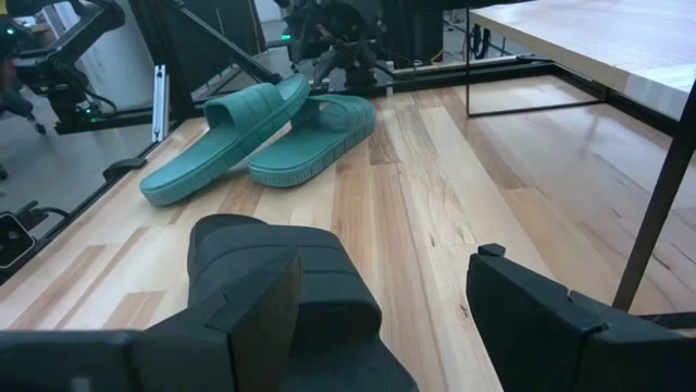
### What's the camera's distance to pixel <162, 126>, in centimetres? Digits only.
63.6

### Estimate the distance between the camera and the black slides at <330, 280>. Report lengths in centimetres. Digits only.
17.8

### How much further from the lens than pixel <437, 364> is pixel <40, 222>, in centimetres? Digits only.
17.5

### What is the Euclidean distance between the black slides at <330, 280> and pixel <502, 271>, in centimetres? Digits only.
10.7

